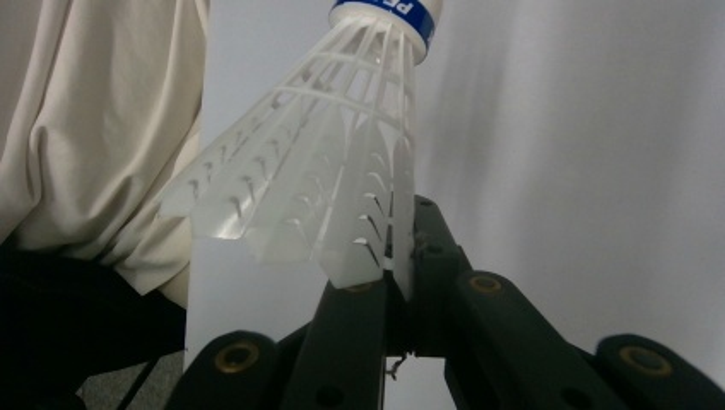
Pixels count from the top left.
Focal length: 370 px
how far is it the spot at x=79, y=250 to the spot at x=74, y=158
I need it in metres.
0.10 m
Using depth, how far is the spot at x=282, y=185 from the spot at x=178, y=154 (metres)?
0.22 m
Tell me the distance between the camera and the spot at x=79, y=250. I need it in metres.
0.28 m
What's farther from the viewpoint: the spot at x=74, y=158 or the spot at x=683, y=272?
the spot at x=74, y=158
